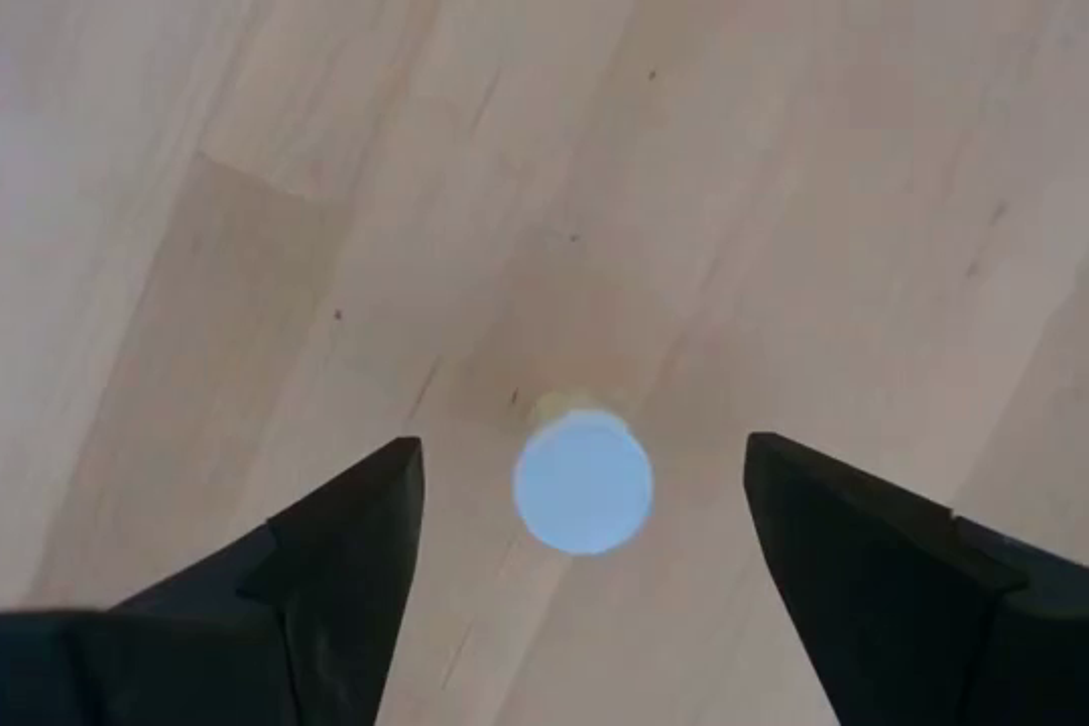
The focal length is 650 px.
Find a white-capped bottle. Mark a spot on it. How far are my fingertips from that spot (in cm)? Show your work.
Where the fingertips would meet: at (585, 464), depth ≈ 10.9 cm
White-capped bottle: at (583, 480), depth ≈ 12.3 cm
Ahead = object depth - fingertip depth = 12.3 - 10.9 = 1.4 cm
Right of the fingertips ≈ 0.1 cm
Down from the fingertips ≈ 0.6 cm
Distance = √(ahead² + right² + down²) = √(1.4² + 0.1² + 0.6²) = 1.5 cm
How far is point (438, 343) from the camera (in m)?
0.184
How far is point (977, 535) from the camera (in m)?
0.071
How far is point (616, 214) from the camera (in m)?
0.180
